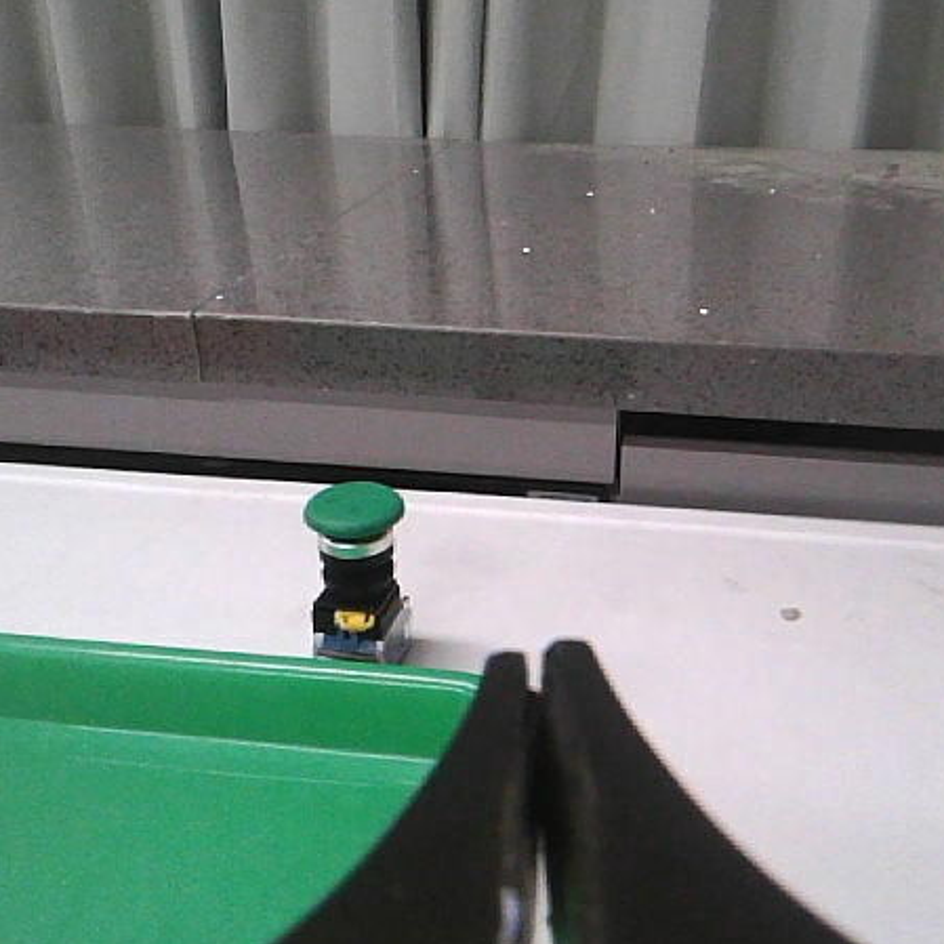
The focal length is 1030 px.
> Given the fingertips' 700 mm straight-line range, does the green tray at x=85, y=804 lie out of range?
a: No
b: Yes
a
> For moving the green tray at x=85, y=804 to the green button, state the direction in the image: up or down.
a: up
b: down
a
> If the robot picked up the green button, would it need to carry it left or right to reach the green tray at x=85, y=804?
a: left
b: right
a
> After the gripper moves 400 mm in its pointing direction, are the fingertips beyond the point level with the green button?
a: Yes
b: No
a
